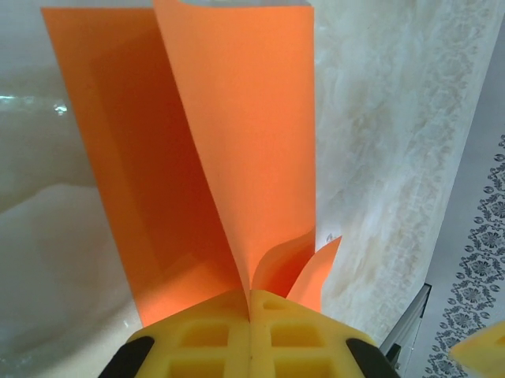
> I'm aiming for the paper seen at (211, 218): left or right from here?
Left.
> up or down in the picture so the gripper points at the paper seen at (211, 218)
Up.
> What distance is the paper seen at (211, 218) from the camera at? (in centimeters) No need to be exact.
10 cm.
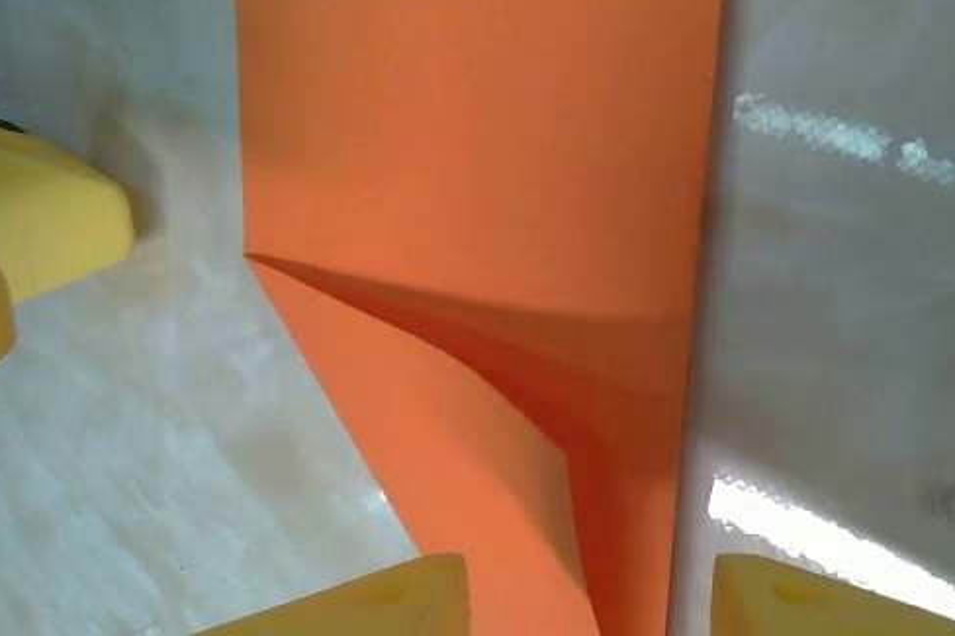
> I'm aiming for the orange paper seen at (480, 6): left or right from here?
Left.
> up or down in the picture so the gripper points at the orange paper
Up.
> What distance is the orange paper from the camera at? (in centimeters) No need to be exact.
12 cm.
